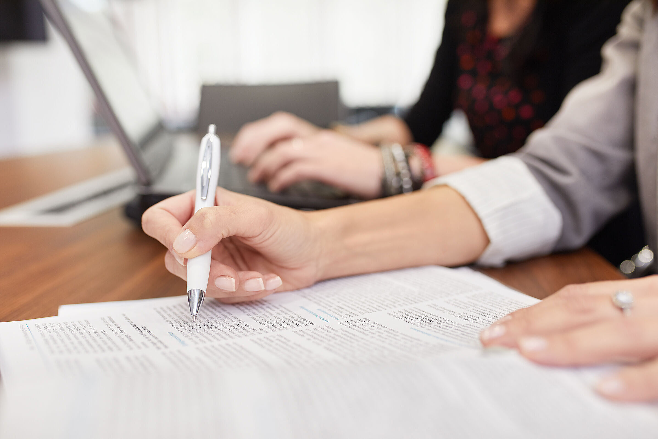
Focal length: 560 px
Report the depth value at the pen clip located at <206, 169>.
38.0 centimeters
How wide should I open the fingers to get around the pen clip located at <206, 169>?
0.7 centimeters
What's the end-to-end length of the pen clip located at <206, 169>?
4.3 centimeters
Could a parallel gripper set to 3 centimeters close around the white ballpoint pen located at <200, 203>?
Yes
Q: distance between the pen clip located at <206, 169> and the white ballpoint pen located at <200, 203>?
2.3 centimeters
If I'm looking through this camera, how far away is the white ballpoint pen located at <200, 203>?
37.8 centimeters
